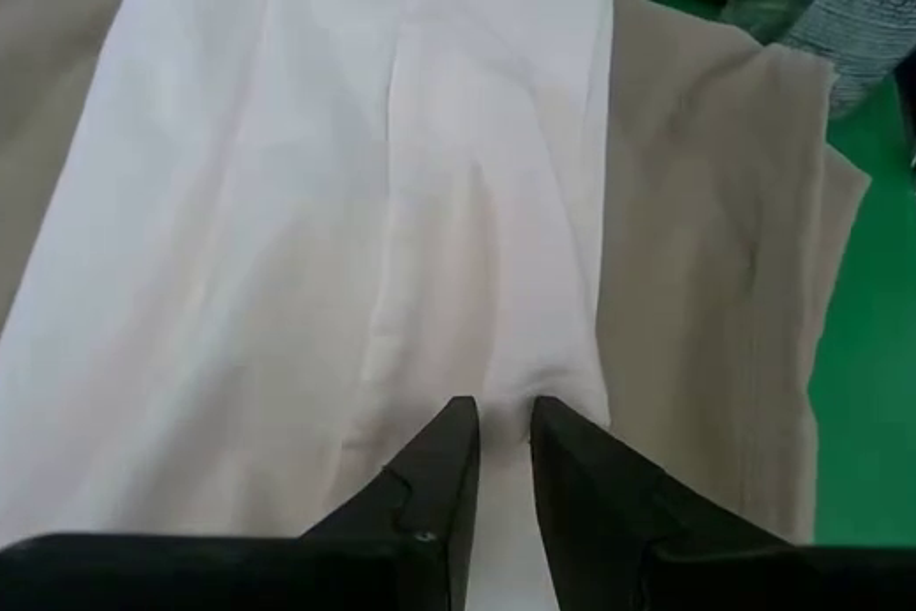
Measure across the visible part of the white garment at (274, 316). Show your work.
Physical span ~ 12.5 cm
Edge pixels: (9, 316), (594, 316)
Apparent span = 594 - 9 = 585 px
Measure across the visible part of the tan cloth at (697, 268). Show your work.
Physical span ~ 5.4 cm
Edge pixels: (605, 262), (834, 277)
Apparent span = sqrt((834 - 605)**2 + (277 - 262)**2) = 229 px
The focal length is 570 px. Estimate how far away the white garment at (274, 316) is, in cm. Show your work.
Depth = focal length * physical span / apparent span = 570 * 12.5 / 585 = 12.2 cm
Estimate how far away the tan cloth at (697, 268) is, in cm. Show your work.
Depth = focal length * physical span / apparent span = 570 * 5.4 / 229 = 13.4 cm
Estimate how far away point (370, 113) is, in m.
0.142
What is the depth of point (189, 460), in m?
0.116
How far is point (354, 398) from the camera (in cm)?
12.6
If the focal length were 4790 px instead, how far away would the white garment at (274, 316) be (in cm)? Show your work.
Depth = focal length * physical span / apparent span = 4790 * 12.5 / 585 = 102.4 cm
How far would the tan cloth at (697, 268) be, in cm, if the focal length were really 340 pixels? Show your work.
Depth = focal length * physical span / apparent span = 340 * 5.4 / 229 = 8.0 cm
